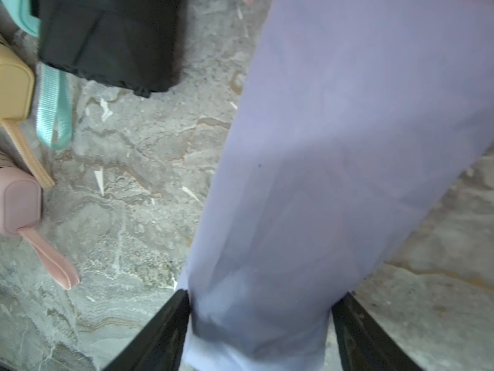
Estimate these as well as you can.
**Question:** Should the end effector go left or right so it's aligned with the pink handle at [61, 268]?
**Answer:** Left

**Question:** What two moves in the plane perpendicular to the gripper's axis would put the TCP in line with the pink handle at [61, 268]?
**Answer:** 179 millimeters to the left and 56 millimeters down

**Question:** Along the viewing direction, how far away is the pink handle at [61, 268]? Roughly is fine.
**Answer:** 182 millimeters

